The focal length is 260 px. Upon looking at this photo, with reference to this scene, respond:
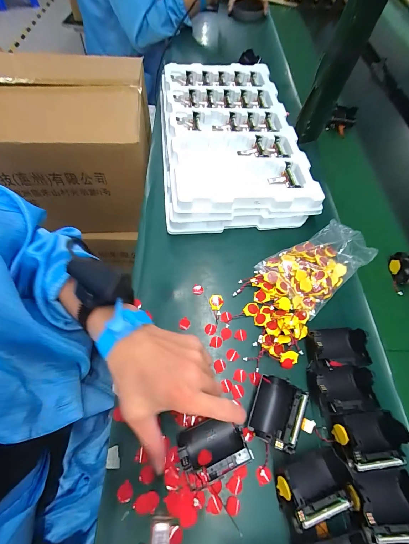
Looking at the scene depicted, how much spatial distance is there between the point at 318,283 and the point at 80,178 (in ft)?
1.61

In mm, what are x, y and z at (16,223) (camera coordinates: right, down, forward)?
(-221, -57, 301)

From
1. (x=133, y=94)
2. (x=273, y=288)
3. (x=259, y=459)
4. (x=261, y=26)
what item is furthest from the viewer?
(x=261, y=26)

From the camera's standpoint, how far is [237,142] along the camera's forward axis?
47.4cm

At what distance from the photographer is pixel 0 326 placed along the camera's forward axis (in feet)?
0.80

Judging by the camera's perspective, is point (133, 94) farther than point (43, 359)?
Yes

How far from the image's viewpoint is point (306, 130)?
1.696 feet

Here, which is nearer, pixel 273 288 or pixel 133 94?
pixel 273 288

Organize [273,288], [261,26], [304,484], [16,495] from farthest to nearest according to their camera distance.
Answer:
[261,26] > [273,288] > [304,484] > [16,495]

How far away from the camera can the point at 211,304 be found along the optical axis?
0.38m

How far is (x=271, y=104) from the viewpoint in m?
0.52

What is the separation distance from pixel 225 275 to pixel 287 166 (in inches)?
8.99

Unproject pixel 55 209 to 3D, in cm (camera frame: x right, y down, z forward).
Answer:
(-34.5, -14.6, 59.4)

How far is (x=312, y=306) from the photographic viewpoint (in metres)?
0.37

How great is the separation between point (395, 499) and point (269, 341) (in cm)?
20.2

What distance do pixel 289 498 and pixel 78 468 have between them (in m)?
0.27

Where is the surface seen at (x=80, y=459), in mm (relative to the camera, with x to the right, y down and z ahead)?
(-174, 263, 357)

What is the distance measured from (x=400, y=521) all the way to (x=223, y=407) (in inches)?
8.72

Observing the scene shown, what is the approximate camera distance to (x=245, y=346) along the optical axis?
35.3 centimetres

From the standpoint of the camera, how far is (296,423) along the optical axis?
0.954ft

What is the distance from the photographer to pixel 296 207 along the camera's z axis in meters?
0.42

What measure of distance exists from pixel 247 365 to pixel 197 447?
0.11 metres
